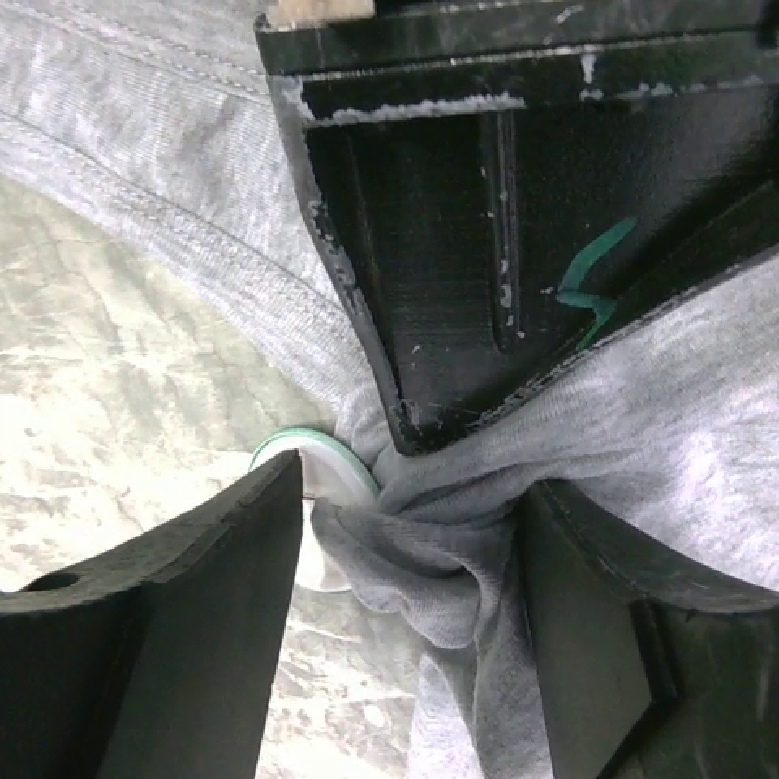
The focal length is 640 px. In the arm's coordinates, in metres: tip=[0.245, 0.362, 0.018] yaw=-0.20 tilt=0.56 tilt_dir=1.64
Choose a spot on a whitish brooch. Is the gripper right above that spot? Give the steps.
Whitish brooch: pixel (323, 482)
Spot straight below the gripper: (405, 465)
Gap right in the image ≈ -0.021 m
Gap up in the image ≈ -0.007 m
Image right, in the arm's axes = (cos(yaw), sin(yaw)) = (cos(-0.20), sin(-0.20)) = (0.980, -0.199)
Image up, in the arm's axes = (-sin(yaw), cos(yaw)) = (0.199, 0.980)
Move = gap right * image right + gap up * image up = -0.021 * (0.980, -0.199) + (-0.007) * (0.199, 0.980) = (-0.022, -0.003) m
Target = tip + move = (0.245, 0.362) + (-0.022, -0.003) = (0.223, 0.359) m
Length of the move = sqrt((-0.022)^2 + (-0.003)^2) = 0.022 m
Lined up (within 0.02 m)? 0.022 >= 0.02, so no
